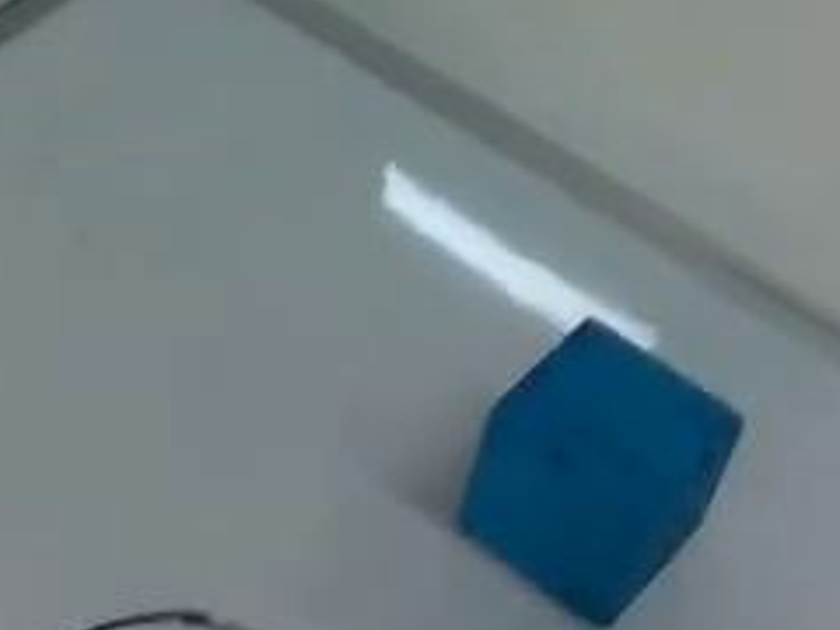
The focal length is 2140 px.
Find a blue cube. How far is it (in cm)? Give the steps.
Location: (596, 470)
Opposite edges: (517, 571), (670, 367)
Apparent span = √((670 - 517)² + (571 - 367)²) = 255 px
True span ≈ 6.9 cm
Distance = focal length · true span / apparent span = 2140 · 6.9 / 255 = 57.9 cm
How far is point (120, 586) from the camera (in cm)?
56.8
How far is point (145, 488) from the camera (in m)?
0.591
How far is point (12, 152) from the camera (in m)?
0.679
